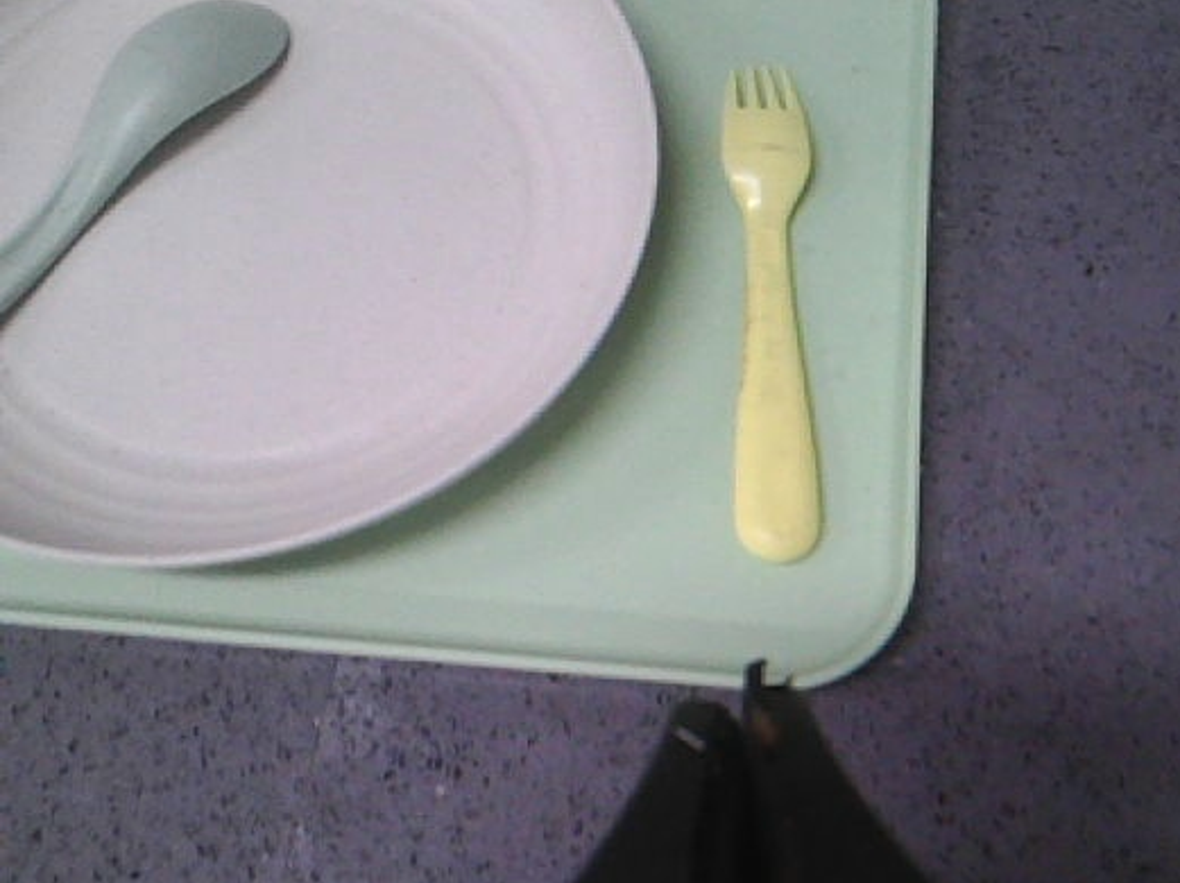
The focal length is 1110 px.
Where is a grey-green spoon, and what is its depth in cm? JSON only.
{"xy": [214, 46], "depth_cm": 32.9}
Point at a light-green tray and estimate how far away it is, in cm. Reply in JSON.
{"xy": [585, 555], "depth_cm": 28.7}
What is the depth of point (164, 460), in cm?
29.6
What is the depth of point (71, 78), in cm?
33.6
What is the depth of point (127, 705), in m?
0.273
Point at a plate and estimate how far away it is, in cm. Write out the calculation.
Location: (358, 277)
Edges: (62, 263), (635, 263)
Size in pixels = 635 − 62 = 573 px
Physical size ≈ 16.5 cm
Distance from the camera = focal length × physical size / size in pixels = 1110 × 16.5 / 573 = 32.0 cm
